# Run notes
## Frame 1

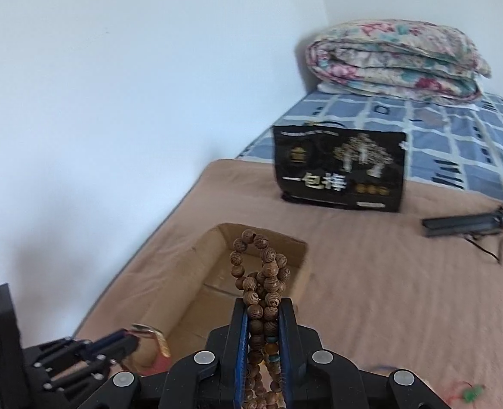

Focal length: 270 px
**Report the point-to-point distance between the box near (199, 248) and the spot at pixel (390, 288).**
291 mm

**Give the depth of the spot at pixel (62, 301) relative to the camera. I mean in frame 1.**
382 mm

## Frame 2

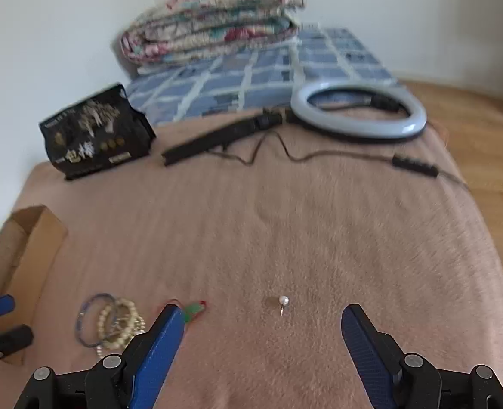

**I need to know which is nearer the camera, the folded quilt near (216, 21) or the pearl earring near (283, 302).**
the pearl earring

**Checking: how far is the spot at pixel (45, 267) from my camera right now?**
310 mm

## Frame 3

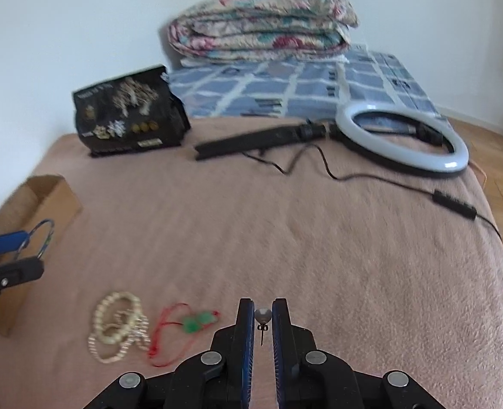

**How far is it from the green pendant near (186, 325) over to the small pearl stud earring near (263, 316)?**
128 mm

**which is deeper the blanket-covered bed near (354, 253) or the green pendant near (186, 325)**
the blanket-covered bed

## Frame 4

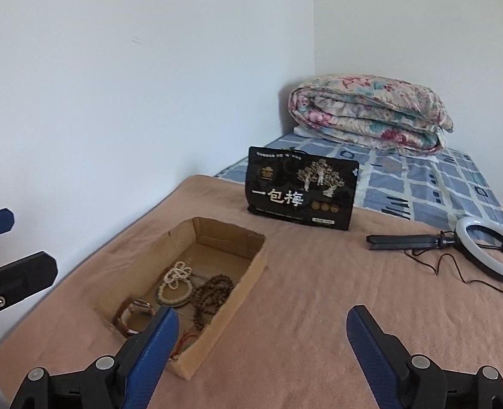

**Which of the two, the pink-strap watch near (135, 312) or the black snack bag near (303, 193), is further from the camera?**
the black snack bag

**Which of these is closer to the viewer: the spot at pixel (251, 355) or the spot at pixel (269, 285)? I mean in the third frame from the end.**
the spot at pixel (251, 355)

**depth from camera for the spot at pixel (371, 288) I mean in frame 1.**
330 mm

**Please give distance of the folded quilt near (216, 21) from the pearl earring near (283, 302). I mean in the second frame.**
1012 mm

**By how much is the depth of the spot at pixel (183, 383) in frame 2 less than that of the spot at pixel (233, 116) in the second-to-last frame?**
315 mm

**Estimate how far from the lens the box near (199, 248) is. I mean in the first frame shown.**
403 mm

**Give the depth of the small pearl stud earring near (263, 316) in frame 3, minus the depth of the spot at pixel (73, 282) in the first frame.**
-289 mm

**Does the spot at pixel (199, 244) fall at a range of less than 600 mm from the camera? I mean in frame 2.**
yes

